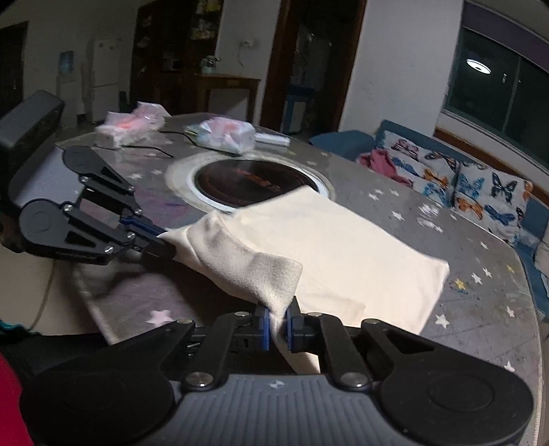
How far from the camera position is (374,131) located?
6.347 ft

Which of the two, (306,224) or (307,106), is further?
(307,106)

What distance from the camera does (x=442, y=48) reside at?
52.59 inches

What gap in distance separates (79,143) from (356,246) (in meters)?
0.739

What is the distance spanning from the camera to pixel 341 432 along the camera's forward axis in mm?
36

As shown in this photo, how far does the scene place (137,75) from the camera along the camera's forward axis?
11.297ft

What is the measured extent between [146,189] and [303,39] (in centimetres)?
385.2

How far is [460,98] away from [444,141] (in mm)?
733

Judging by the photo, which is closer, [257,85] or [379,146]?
[379,146]

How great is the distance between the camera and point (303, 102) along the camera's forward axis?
3287mm

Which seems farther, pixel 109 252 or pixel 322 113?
pixel 322 113

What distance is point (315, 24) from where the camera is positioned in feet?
10.255

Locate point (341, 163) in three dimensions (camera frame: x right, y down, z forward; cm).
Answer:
(17.4, -15.9, 66.5)

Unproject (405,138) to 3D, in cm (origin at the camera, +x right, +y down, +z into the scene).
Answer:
(93.3, -61.4, 164.8)

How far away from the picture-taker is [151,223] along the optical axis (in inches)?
8.90

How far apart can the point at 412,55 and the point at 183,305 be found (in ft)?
7.190

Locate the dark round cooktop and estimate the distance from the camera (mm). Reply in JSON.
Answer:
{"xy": [255, 179], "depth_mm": 489}

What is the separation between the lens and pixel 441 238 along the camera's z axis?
422mm
